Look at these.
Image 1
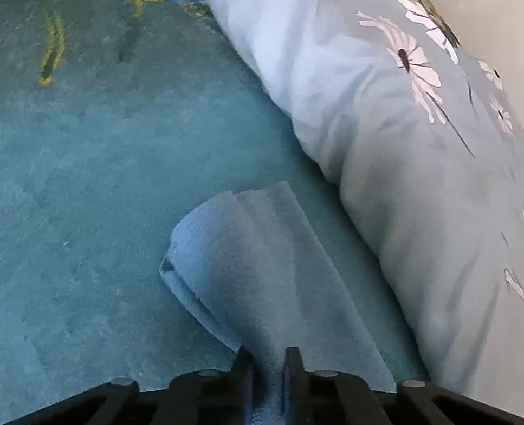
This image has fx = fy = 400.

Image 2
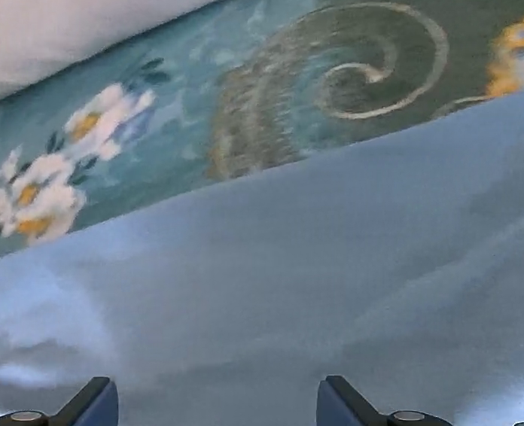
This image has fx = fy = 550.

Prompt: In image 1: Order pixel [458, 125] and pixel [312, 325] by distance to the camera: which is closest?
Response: Pixel [312, 325]

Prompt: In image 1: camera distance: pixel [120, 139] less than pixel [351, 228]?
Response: Yes

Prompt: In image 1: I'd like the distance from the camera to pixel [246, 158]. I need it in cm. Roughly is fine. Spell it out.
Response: Twenty-two centimetres

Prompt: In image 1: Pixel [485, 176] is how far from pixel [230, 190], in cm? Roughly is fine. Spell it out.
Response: Twenty-seven centimetres

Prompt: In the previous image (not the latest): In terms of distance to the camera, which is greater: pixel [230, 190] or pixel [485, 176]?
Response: Pixel [485, 176]

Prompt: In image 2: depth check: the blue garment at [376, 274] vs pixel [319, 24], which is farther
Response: Pixel [319, 24]

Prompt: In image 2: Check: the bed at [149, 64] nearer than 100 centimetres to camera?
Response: Yes

